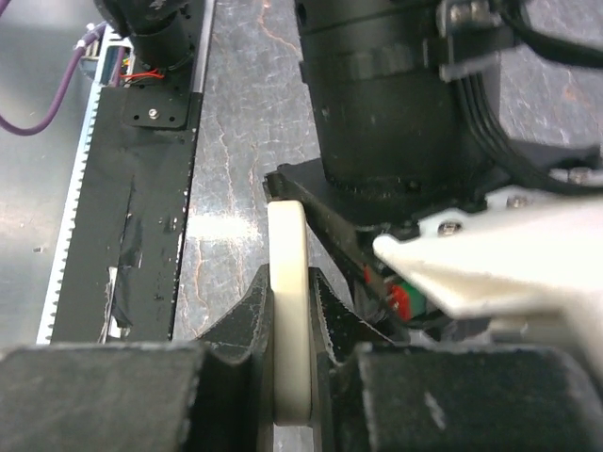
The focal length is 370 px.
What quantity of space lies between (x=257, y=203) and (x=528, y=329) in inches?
13.69

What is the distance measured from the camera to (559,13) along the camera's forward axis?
1.539 ft

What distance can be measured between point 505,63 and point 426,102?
450 mm

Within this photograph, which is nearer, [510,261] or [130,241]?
[510,261]

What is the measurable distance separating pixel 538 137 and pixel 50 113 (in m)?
0.557

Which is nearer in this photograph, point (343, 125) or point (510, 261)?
point (510, 261)

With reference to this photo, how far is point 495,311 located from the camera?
0.062 metres

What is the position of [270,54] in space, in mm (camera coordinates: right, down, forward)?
(-35, -210, 446)

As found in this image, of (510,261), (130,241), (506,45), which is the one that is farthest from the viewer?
(130,241)

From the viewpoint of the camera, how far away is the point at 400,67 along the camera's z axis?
0.091 metres

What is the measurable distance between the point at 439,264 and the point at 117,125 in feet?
1.412

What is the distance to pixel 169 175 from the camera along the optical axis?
40.1 cm

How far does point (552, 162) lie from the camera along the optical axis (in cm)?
10.3

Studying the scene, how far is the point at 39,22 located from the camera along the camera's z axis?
0.449 metres

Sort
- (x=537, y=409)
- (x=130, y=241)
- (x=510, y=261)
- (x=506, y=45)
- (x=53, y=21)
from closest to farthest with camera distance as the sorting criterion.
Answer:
(x=537, y=409) → (x=510, y=261) → (x=506, y=45) → (x=130, y=241) → (x=53, y=21)

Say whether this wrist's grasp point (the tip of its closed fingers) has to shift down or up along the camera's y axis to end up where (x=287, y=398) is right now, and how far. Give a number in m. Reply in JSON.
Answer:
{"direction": "down", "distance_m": 0.029}

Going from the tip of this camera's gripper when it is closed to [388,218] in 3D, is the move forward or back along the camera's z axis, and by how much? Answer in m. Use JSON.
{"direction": "back", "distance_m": 0.052}

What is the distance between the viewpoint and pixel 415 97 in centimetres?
9.4

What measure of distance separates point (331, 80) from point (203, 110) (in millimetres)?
357

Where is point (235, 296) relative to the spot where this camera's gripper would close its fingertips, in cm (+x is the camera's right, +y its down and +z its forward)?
(-6.3, 4.9, 22.2)

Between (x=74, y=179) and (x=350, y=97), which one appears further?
(x=74, y=179)

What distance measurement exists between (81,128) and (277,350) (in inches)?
16.35

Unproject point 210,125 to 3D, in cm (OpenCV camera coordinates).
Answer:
(-10.2, -11.6, 42.0)

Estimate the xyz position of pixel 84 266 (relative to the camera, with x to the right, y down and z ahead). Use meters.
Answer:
(-0.219, 0.041, 0.371)

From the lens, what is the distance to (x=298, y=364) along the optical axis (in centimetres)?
10.7

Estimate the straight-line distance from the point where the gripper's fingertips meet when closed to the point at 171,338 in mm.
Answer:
260

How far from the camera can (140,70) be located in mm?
421
